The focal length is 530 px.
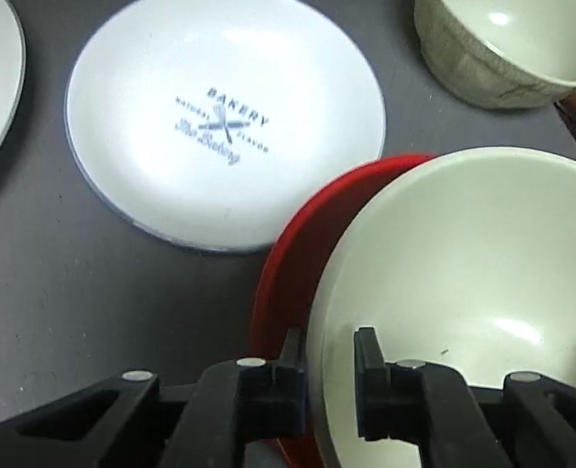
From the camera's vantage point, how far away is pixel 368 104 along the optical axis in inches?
11.32

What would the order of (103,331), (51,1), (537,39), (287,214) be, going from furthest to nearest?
(537,39) > (51,1) > (287,214) > (103,331)

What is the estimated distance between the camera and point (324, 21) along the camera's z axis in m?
0.298

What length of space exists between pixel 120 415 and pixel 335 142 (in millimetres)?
229

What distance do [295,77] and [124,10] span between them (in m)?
0.109

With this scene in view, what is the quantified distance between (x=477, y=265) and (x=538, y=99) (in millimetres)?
182

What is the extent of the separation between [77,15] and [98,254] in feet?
0.544

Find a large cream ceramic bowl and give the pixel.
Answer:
[517, 279]

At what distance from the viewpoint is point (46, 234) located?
0.830ft

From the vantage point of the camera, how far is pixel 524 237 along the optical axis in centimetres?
16.9

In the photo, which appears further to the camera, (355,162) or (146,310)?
(355,162)

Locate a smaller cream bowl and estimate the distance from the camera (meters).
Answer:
(510, 16), 0.347 meters

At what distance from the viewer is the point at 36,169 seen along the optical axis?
264 mm

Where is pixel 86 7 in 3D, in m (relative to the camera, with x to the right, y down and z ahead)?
(-0.137, -0.148, 0.308)

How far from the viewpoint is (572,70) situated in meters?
0.307

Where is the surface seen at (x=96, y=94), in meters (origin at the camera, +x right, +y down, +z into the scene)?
(-0.104, -0.074, 0.263)

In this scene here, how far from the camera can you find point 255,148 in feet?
0.942

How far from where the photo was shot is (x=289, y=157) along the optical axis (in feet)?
0.947

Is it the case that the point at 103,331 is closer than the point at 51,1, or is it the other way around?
the point at 103,331

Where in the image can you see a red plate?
(298,238)
